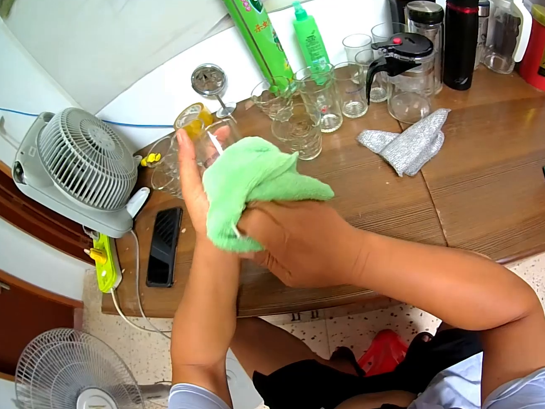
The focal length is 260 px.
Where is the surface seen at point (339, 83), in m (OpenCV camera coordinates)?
(0.128, -0.244, 0.461)

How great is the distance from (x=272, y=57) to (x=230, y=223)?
0.387 metres

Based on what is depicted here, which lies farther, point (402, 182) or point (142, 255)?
point (142, 255)

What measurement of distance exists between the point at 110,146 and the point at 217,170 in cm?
42.0

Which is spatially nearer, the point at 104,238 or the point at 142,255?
the point at 142,255

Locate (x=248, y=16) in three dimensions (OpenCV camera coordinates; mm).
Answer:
(-54, -335, 370)

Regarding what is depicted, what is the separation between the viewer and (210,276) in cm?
29.8

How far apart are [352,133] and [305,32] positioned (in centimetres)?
22.1

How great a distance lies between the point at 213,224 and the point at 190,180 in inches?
2.75

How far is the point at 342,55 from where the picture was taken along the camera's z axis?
0.500 metres

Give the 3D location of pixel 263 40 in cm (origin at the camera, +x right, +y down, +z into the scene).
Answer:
(-2.6, -31.2, 42.0)

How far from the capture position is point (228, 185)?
231mm

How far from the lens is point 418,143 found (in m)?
0.348

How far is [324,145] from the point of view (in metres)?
0.465

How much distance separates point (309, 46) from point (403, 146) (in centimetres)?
27.0

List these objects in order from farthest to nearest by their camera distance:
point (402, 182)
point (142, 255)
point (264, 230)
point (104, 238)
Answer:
1. point (104, 238)
2. point (142, 255)
3. point (402, 182)
4. point (264, 230)

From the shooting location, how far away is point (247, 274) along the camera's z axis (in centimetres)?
40.3

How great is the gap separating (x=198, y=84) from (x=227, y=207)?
62.2 centimetres

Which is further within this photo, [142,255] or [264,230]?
[142,255]

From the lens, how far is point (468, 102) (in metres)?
0.363

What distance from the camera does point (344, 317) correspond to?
1.033 m

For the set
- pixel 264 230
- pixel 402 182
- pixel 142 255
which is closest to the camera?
pixel 264 230

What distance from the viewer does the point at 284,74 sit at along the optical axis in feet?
1.618
